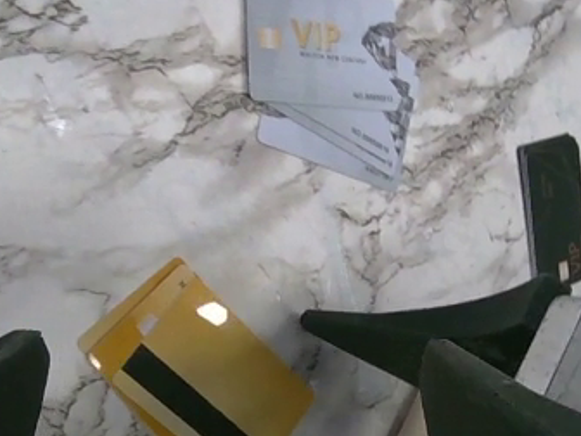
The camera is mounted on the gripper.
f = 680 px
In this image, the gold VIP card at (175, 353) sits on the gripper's left.
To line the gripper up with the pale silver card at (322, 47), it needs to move 37 mm to the right.
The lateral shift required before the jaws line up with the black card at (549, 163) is 181 mm to the right.
